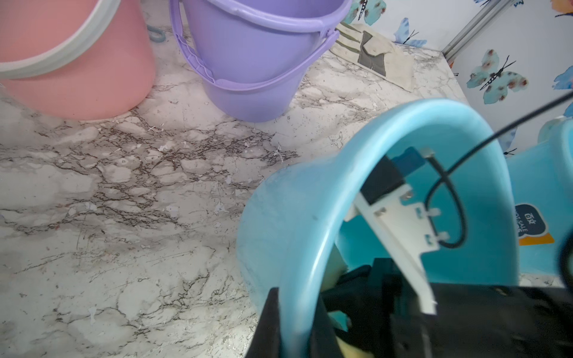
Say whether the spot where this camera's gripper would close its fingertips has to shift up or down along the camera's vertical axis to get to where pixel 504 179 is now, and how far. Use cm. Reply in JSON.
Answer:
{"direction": "up", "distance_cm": 5.3}

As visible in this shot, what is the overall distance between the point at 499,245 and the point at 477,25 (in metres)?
0.731

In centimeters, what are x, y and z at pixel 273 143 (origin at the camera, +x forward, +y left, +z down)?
(33.8, 2.6, -6.1)

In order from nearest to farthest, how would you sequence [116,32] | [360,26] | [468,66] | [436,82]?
[116,32], [360,26], [436,82], [468,66]

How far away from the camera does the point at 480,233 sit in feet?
0.545

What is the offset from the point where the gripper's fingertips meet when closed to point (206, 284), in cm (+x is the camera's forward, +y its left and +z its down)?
(15.0, 10.0, 6.6)

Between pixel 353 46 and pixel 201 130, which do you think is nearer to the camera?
pixel 201 130

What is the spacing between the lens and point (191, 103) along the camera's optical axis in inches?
12.56

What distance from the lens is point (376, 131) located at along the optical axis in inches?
3.04

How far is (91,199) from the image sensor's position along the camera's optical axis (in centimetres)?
24.0

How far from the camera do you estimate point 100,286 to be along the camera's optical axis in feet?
0.709

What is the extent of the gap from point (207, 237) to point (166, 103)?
204mm

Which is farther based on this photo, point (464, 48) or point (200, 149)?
point (464, 48)

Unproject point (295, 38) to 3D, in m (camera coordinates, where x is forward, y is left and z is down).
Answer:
(0.201, -0.006, -0.136)

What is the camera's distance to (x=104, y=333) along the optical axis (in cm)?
20.6

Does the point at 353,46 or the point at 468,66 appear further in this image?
the point at 468,66

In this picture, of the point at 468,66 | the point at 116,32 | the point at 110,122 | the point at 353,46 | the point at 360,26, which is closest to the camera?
the point at 116,32

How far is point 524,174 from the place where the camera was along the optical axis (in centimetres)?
28.7

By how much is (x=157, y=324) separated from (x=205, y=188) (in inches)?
6.07

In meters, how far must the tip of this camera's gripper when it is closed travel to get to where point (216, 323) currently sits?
0.194

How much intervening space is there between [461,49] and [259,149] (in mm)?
739

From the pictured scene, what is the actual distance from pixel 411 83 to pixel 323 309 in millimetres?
611

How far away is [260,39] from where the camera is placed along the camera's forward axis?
0.640 feet

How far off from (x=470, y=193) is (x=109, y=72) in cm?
36.6

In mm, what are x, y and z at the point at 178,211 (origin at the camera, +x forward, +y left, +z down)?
(262, 144, 35)

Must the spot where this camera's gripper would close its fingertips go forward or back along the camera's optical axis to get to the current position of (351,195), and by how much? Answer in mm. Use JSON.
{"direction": "back", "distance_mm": 28}

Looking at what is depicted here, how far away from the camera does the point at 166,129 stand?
0.294 meters
